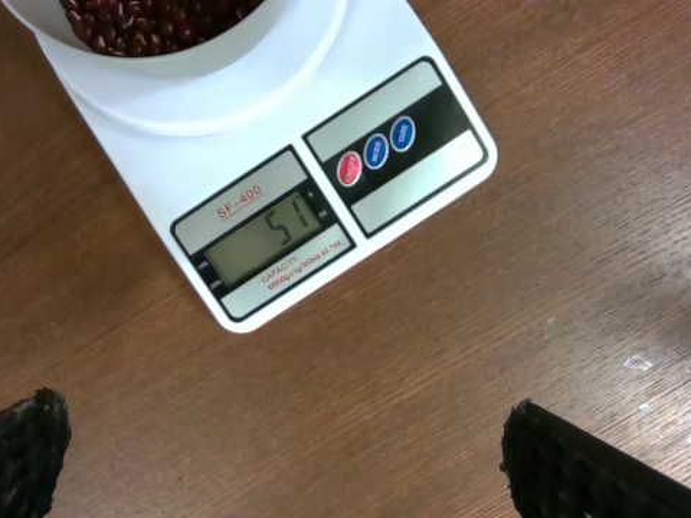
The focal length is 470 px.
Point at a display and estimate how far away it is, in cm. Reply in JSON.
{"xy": [285, 223], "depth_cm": 21.4}
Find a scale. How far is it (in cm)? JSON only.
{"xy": [288, 157], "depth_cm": 21.1}
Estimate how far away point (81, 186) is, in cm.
23.8
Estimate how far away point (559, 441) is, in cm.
7.7
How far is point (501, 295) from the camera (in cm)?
22.6
